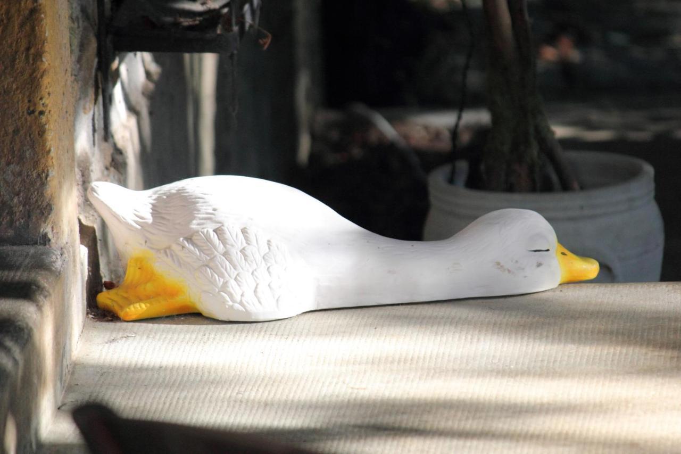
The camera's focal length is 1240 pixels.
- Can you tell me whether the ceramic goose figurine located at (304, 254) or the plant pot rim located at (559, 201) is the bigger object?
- The ceramic goose figurine
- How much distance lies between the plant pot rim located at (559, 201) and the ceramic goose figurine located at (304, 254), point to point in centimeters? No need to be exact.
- 37 cm
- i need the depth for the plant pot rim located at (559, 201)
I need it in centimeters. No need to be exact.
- 134 cm
